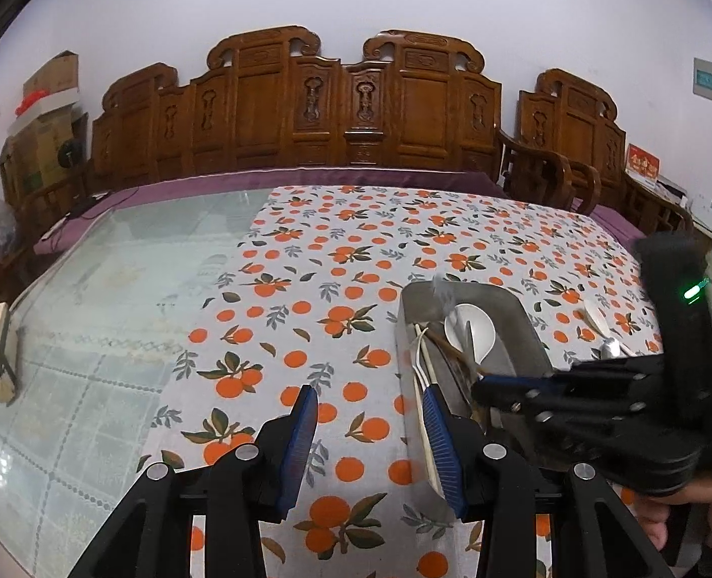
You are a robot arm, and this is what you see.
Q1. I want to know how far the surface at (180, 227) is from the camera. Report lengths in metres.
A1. 0.532 m

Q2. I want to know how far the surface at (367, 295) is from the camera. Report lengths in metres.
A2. 0.362 m

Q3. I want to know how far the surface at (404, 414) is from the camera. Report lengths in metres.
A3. 0.237 m

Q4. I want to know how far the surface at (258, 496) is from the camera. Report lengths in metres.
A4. 0.064 m

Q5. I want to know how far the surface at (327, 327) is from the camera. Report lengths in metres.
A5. 0.321 m

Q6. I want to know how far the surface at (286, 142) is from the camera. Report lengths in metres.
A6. 1.199 m

